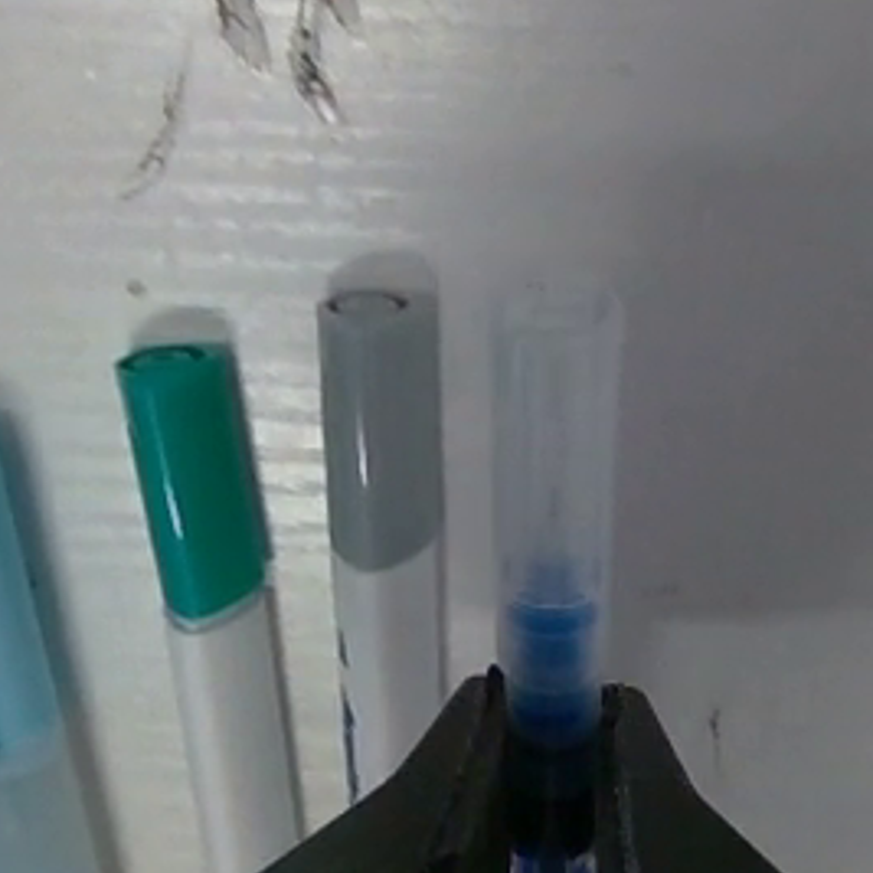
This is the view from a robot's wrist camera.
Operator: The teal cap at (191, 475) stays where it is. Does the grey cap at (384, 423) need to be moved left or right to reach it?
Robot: Left
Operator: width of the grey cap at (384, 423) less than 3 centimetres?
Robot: Yes
